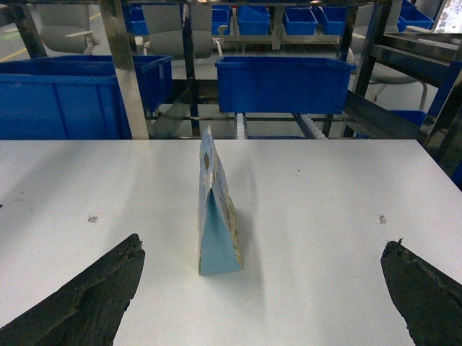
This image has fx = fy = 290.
- Ignoring left-right and up-down, how far ahead of the fingers along the gripper's axis is the bag at [216, 217]? Write numbers in words.
- one hundred seventy-five millimetres
- Is the gripper currently to the right of the bag at [216, 217], so that it must move left? True or false?
- true
